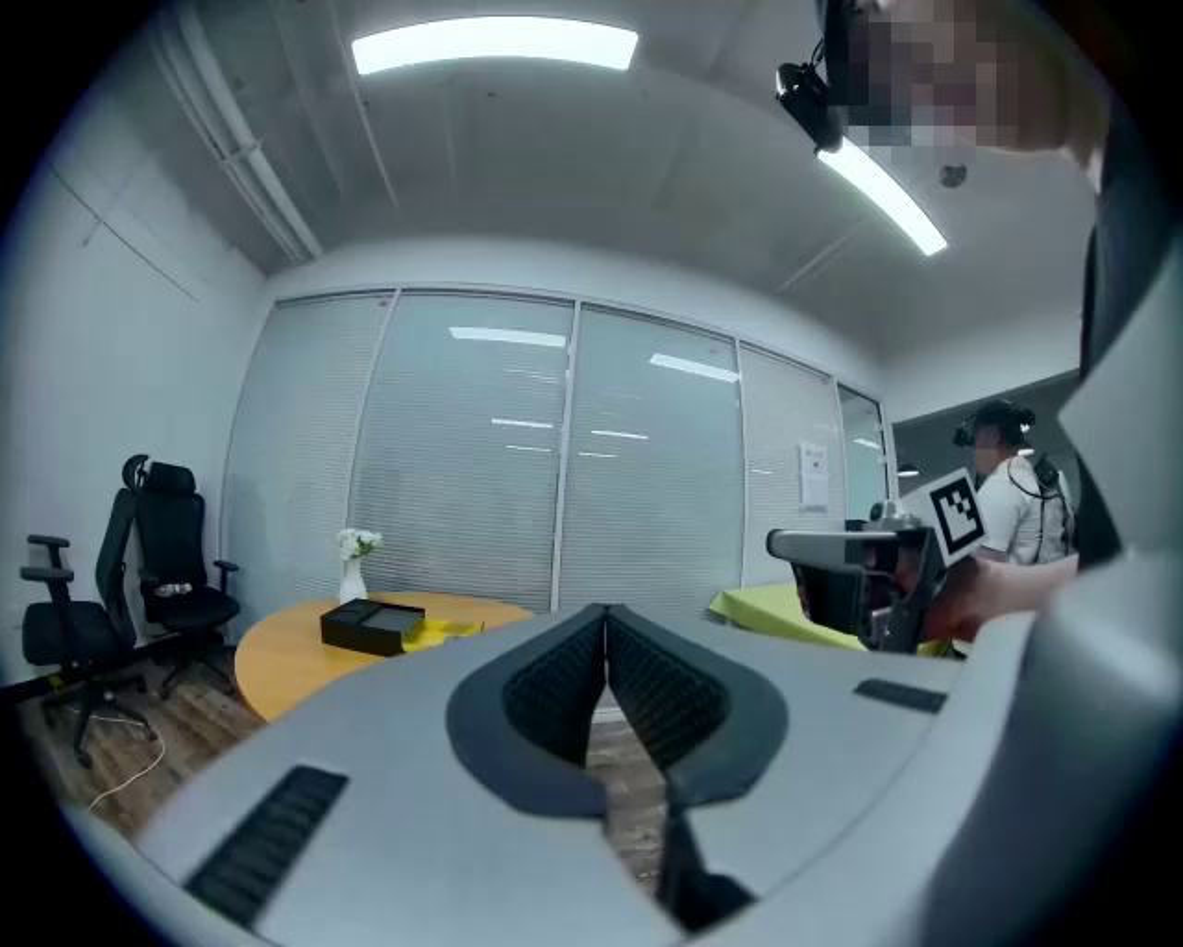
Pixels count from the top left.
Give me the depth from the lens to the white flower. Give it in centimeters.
76.4 cm
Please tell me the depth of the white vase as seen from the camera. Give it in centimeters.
75.9 cm
